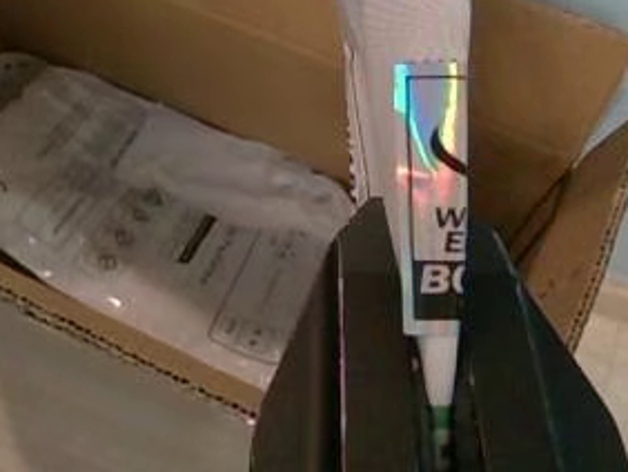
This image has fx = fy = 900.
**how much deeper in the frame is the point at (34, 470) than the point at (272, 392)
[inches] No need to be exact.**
27 inches

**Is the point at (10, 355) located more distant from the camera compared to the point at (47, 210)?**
yes

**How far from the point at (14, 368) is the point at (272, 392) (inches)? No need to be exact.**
30 inches

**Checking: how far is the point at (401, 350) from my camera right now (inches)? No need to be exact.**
3 inches

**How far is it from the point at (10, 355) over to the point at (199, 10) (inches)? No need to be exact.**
16 inches

